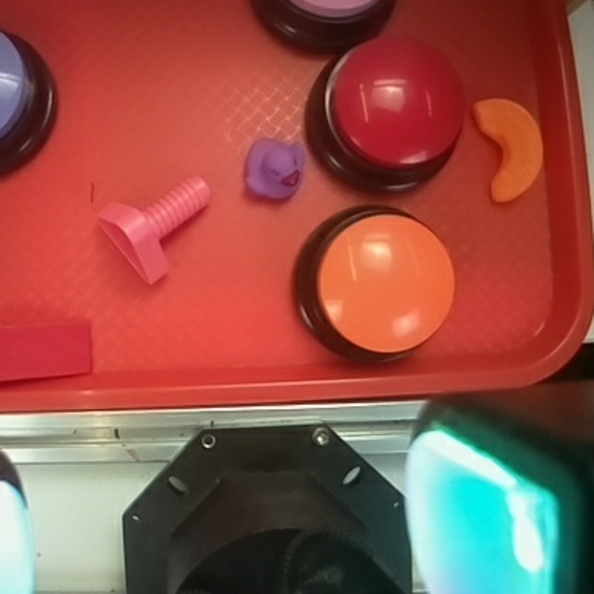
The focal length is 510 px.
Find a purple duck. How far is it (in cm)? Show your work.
Location: (274, 163)
Endpoints: (271, 197), (277, 140)
Span in pixels = √((277 - 271)² + (197 - 140)²) = 57 px
Actual span ≈ 3.1 cm
Distance = focal length × actual span / span in pixels = 510 × 3.1 / 57 = 27.7 cm
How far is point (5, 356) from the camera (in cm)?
27.9
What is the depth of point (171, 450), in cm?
29.5
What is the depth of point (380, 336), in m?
0.265
